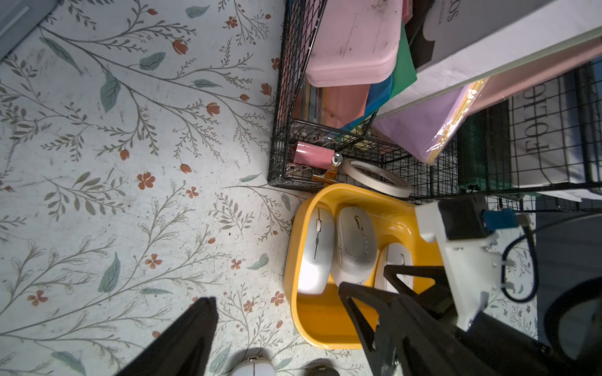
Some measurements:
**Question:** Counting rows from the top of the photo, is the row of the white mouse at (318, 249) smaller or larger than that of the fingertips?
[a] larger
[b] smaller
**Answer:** b

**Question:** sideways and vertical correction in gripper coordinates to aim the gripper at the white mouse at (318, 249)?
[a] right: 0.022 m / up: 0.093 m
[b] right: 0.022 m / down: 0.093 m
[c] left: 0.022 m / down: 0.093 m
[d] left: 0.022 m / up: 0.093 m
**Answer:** b

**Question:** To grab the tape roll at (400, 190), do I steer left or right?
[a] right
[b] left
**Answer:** a

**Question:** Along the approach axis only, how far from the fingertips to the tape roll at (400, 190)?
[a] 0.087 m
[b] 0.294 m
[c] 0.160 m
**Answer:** c

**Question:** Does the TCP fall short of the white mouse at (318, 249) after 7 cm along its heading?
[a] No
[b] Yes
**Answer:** b

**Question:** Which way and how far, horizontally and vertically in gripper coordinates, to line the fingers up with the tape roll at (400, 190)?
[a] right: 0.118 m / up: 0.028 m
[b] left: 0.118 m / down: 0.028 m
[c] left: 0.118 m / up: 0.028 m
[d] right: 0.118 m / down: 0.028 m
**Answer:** d

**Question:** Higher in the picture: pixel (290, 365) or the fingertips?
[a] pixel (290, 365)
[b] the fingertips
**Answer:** b

